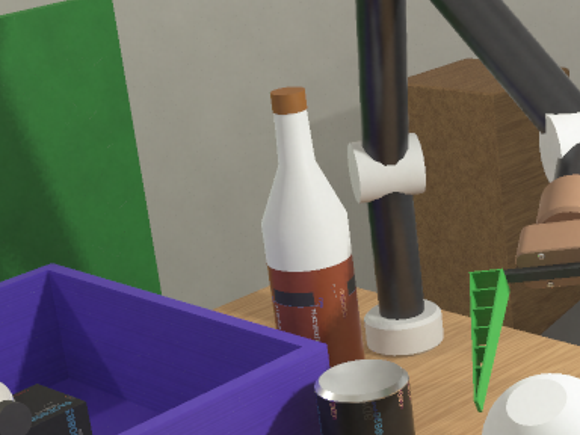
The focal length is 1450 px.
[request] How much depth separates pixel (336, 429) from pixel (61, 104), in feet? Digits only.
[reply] 2.4
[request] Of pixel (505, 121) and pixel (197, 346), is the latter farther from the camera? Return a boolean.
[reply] False
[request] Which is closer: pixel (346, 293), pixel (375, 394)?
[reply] pixel (375, 394)
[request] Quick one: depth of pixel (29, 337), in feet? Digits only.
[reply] 4.7
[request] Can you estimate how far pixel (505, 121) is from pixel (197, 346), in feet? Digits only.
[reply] 5.0
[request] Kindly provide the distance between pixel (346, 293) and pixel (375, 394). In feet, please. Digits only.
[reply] 0.6
